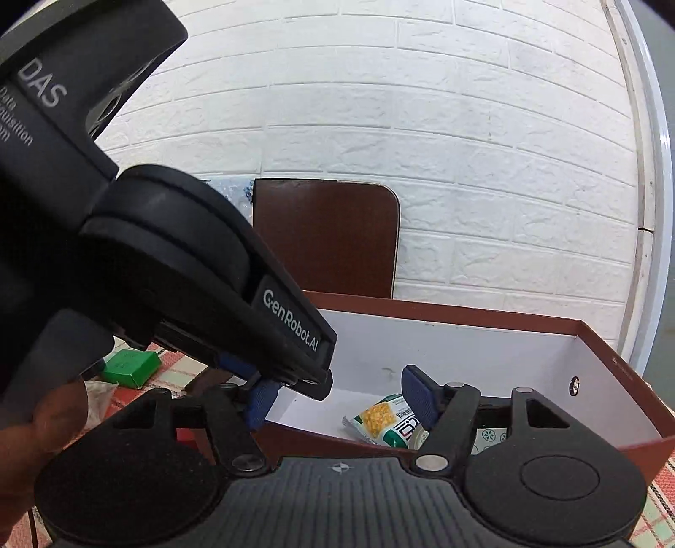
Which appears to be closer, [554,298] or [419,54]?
[419,54]

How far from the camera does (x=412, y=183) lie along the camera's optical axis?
0.42 meters

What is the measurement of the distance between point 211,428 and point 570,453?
8.5 centimetres

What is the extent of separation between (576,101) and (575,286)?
1.092 ft

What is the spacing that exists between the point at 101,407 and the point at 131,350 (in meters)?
0.11

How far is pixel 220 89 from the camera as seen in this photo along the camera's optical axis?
1.357 ft

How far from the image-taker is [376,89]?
0.40m

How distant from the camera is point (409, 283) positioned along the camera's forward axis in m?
0.45

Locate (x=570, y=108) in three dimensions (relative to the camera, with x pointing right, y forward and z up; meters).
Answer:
(0.390, 0.356, 0.322)

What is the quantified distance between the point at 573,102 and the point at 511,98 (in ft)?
0.44

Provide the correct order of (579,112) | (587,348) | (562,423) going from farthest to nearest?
(579,112)
(587,348)
(562,423)

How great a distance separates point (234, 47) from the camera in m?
0.39

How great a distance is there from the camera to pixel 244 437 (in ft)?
0.21

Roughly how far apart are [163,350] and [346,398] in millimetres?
262

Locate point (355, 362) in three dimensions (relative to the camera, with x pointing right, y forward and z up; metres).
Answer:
(0.012, 0.306, -0.066)

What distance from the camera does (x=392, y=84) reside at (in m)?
0.39

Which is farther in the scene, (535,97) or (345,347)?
(535,97)

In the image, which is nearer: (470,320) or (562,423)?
(562,423)

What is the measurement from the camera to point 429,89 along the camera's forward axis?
0.39 m

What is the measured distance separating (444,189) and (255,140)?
0.30 meters

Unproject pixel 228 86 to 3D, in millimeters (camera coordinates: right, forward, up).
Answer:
(-191, 412, 349)

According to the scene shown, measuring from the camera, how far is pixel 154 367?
0.32 m

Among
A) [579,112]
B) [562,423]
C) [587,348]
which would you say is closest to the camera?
[562,423]
